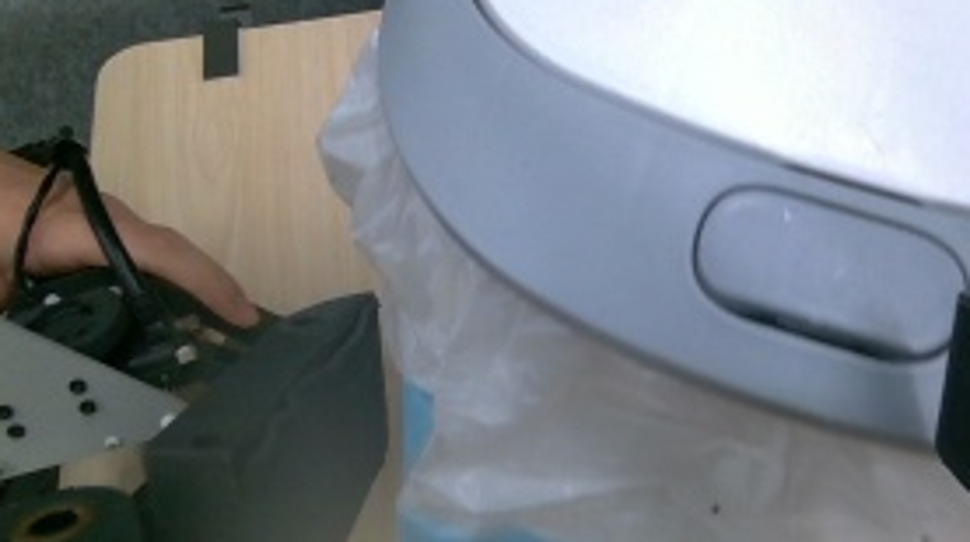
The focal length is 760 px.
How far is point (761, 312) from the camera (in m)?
0.113
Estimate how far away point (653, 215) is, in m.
0.118
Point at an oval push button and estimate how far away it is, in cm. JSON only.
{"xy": [828, 271], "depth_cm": 11.4}
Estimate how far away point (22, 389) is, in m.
0.228
